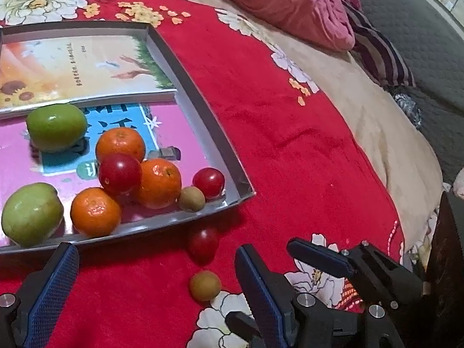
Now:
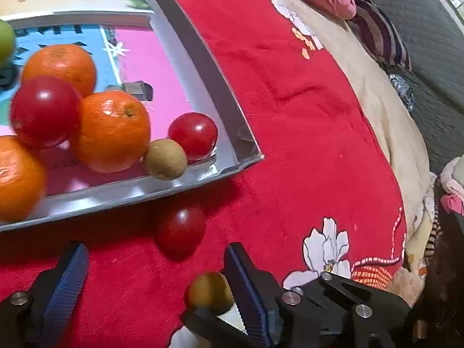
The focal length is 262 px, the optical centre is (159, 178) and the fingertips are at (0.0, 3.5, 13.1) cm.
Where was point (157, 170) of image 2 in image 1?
[186, 206]
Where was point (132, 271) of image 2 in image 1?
[172, 271]
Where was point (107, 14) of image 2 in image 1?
[143, 95]
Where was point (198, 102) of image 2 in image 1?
[212, 157]
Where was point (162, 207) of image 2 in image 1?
[190, 228]
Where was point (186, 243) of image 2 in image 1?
[206, 252]
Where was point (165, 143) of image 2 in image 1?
[191, 189]
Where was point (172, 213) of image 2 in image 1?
[197, 232]
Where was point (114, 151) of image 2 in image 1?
[160, 196]
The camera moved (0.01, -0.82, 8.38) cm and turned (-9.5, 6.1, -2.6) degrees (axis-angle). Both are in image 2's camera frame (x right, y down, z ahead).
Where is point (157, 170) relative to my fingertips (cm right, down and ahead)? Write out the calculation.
Same point in image 1: (186, 206)
Lens distortion: small
With the camera's turn undone = (186, 206) rotated by (9.5, -6.1, 2.6) degrees = (158, 163)
Parallax in y = 163 - 170 = -7 px, too small to triangulate
Depth by eye: about 13.6 cm
Right of the camera = (x - centre x) * depth / focal length = (157 - 159) * 13.6 / 262 = -0.1 cm
Down from the camera = (y - centre y) * depth / focal length = (170 - 178) * 13.6 / 262 = -0.4 cm
Offset = (right, down, depth) - fingertips = (-0.1, -0.4, 13.6) - (0.0, 3.5, 13.1) = (-0.1, -3.9, 0.5) cm
If I closed now, would that point be between the fingertips? no
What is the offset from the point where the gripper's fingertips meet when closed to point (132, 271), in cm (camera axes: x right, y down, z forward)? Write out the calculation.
Same point in image 1: (172, 271)
Lens distortion: small
With the camera's turn undone = (172, 271) rotated by (9.5, -6.1, 2.6) degrees = (141, 224)
Parallax in y = 224 - 271 = -47 px
Pixels from centre = 224 - 178 = 46 px
Depth = (focal length * move down - pixels from centre * move ahead) / parallax = (262 * (-0.82) - 46 * 8.38) / (-47) = (-214.84 - 385.48) / (-47) = -600.32 / (-47) = 12.8 cm
Right of the camera: about -1.4 cm
Down from the camera: about 4.8 cm
Offset = (right, down, depth) - fingertips = (-1.4, 4.8, 12.8) - (0.0, 3.5, 13.1) = (-1.4, 1.3, -0.3) cm
If I closed now, would that point be between the fingertips? maybe
